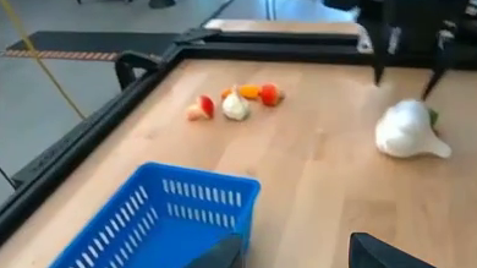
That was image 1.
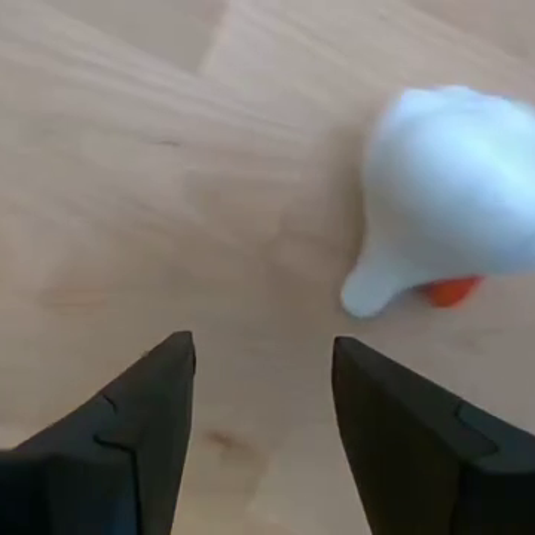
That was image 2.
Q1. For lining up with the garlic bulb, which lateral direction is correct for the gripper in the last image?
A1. right

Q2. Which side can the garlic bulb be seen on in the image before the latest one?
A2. right

